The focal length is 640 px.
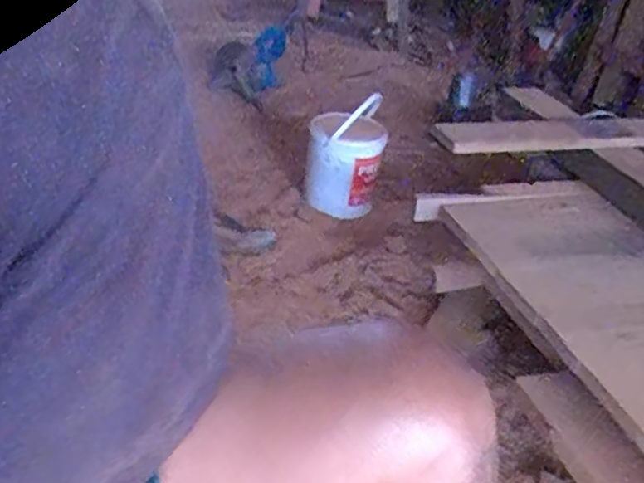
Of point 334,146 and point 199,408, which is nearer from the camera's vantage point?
point 199,408

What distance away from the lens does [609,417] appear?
2.365 feet

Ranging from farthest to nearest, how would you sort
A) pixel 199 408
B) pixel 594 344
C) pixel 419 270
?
pixel 419 270
pixel 594 344
pixel 199 408

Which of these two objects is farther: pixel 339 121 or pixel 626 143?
pixel 339 121

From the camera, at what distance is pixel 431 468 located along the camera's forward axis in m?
0.325

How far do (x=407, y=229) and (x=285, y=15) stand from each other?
49.87 inches

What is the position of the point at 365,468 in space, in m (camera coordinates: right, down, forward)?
(0.022, 0.115, 0.325)

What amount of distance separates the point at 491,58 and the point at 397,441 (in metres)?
1.554

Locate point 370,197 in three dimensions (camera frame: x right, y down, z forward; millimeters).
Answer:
(105, -96, 1386)

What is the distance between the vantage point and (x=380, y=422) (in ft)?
1.046

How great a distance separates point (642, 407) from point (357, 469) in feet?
2.242

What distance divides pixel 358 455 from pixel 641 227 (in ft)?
2.803

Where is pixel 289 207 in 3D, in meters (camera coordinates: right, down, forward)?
(-0.070, -0.072, 1.376)

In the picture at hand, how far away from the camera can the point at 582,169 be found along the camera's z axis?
1142 mm

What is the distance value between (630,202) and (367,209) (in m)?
0.526

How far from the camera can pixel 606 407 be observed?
73.4 cm

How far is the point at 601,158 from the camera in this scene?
43.10 inches

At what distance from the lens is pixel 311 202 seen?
4.653ft

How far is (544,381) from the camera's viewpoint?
802 millimetres

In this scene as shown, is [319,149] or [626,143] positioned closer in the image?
[626,143]

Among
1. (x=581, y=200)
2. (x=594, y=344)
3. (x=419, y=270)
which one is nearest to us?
(x=594, y=344)

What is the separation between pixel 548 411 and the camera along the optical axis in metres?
0.777

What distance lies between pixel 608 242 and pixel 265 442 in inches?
33.94
